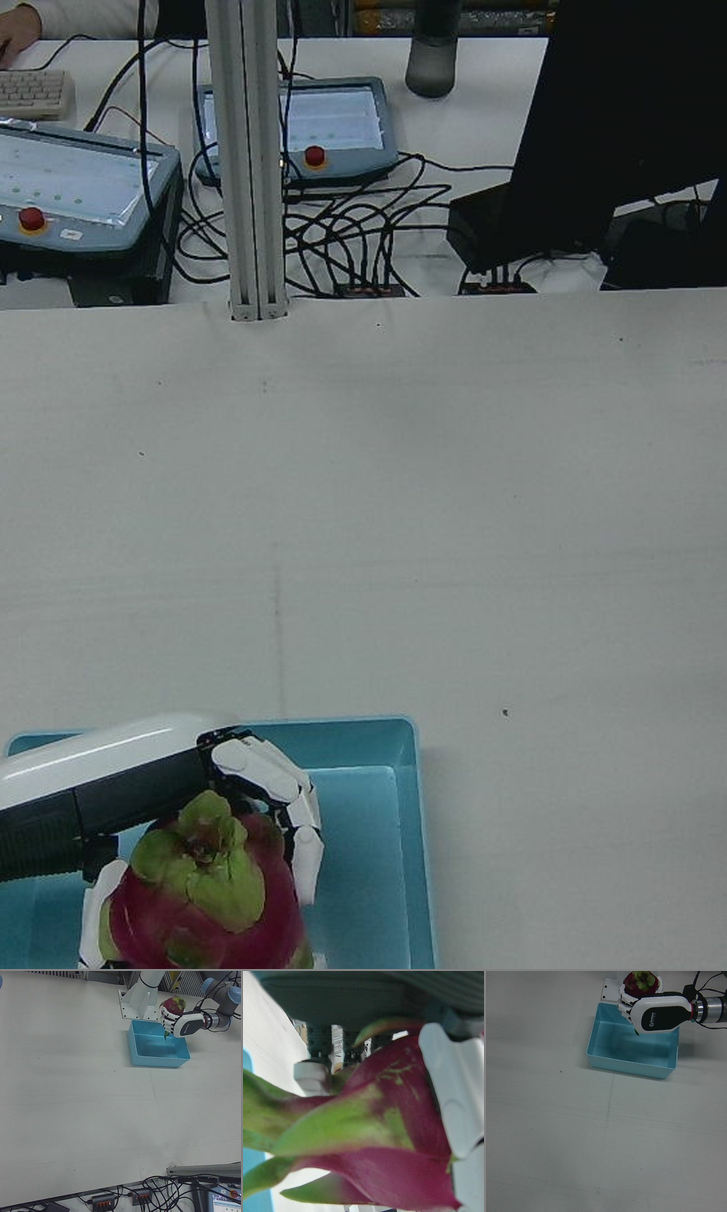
Q1. What's the camera's distance to the fruit at x=396, y=1122? (in inches) Answer in JSON.
A1. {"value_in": 3.5}

Q2. Distance from the fruit at x=396, y=1122 to the spot at pixel x=483, y=1110? (in inches) Answer in JSON.
A2. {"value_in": 1.3}

Q3. Could you check which is nearer to the camera, the spot at pixel x=483, y=1110 or the spot at pixel x=253, y=997? Answer in JSON.
A3. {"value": "spot at pixel x=483, y=1110"}

Q4. How far is the spot at pixel x=376, y=1157 from where the picture was taken? (in inches) Answer in JSON.
A4. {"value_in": 3.8}

Q5. Give me the range from the camera to the spot at pixel x=358, y=1009. (in inches) Answer in JSON.
A5. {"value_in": 3.7}

Q6. quick check: the spot at pixel x=396, y=1143 or the spot at pixel x=264, y=1013 closer to cam? Answer in JSON.
A6. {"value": "spot at pixel x=396, y=1143"}

Q7. I'd like the distance from the camera to the spot at pixel x=268, y=1052. (in inches) Answer in JSON.
A7. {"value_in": 28.6}

Q8. distance from the spot at pixel x=253, y=997 to the spot at pixel x=396, y=1143? (in inches) Answer in JSON.
A8. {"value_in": 30.9}

